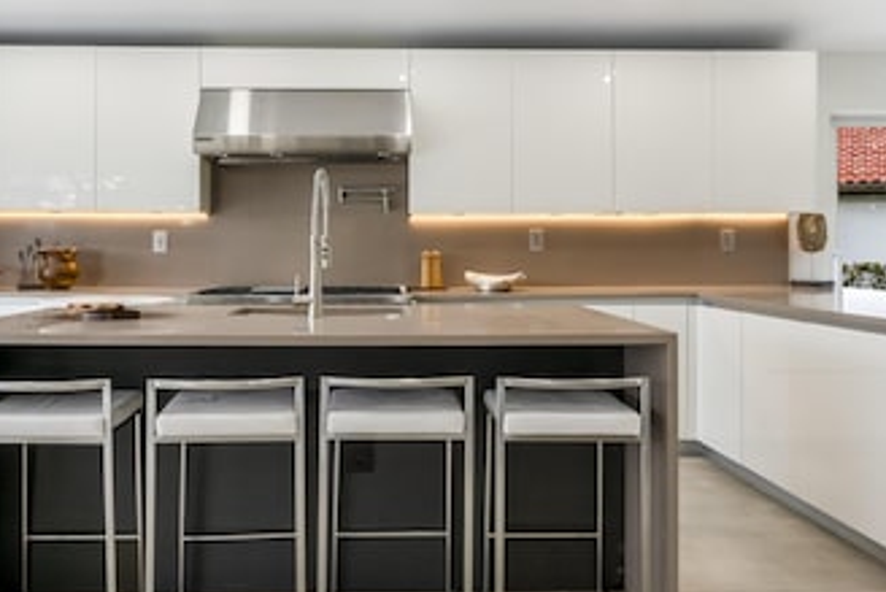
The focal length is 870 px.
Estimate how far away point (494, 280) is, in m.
4.797
